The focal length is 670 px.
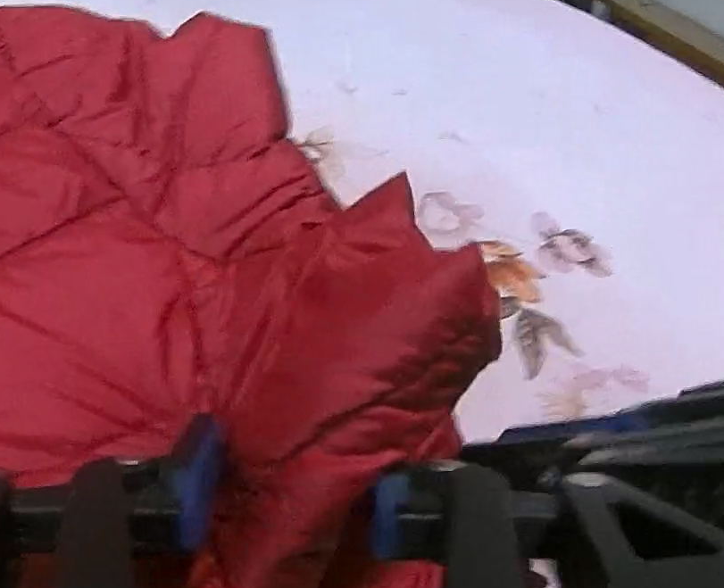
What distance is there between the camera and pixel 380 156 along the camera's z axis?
16.78 inches

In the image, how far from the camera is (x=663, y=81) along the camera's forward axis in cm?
69.2

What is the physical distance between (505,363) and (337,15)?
48.5cm

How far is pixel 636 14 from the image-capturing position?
5.111 feet

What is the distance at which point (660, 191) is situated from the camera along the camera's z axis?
47.0 centimetres

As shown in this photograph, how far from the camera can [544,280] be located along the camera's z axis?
354 millimetres

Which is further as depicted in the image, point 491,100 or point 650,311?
point 491,100

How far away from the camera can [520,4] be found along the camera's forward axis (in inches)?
32.28

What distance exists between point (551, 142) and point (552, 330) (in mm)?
226

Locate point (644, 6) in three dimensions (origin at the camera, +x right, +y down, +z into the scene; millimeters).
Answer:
(837, -815, 1676)

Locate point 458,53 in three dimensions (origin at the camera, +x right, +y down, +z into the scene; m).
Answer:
(0.097, -0.232, 0.615)

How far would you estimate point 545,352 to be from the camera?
0.309 m

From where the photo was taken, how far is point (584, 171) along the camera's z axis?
467 mm

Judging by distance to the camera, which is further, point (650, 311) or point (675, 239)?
point (675, 239)

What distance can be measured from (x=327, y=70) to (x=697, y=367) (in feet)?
1.216

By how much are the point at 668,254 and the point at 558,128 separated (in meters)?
0.166

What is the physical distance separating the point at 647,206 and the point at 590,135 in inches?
4.08

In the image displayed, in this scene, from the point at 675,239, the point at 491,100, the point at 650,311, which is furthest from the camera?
the point at 491,100

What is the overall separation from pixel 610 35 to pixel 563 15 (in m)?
0.068

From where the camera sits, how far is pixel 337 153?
0.419 meters

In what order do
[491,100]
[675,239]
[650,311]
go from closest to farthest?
[650,311], [675,239], [491,100]

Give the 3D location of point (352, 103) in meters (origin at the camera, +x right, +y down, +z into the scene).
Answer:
(-0.006, -0.143, 0.486)
